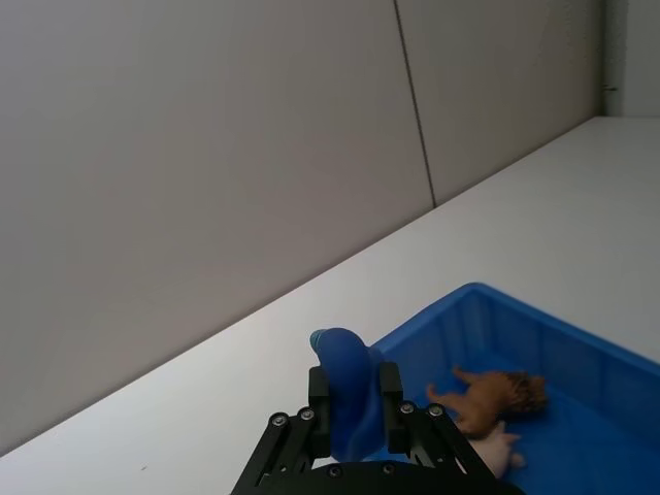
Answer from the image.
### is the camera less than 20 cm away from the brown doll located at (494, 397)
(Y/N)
N.

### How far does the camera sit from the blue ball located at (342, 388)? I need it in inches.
6.4 in.

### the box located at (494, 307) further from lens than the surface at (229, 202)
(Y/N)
N.

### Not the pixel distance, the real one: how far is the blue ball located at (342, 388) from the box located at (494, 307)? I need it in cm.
21.7 cm.

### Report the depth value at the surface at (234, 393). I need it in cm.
41.8 cm.

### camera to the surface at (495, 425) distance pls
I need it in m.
0.285 m.

